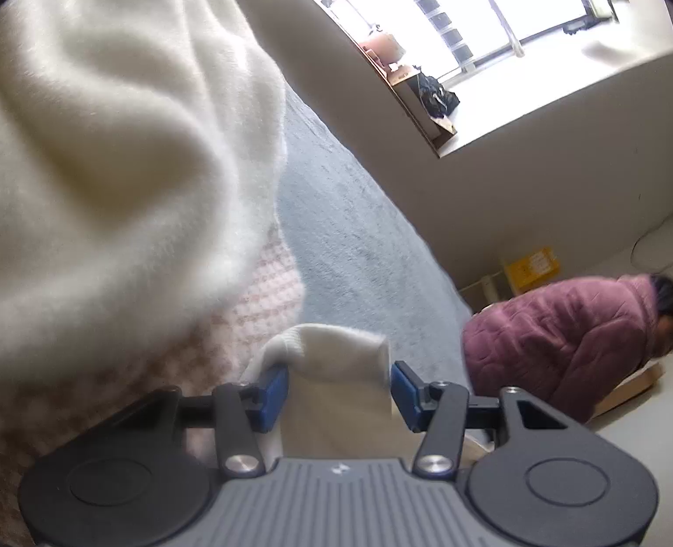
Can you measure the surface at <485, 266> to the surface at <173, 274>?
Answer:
176.7 cm
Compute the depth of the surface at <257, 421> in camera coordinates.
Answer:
8.8 cm
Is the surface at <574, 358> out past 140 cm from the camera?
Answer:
no
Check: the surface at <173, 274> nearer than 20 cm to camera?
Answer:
yes
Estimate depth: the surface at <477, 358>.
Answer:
71.1 cm
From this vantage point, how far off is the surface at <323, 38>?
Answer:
96.6 cm
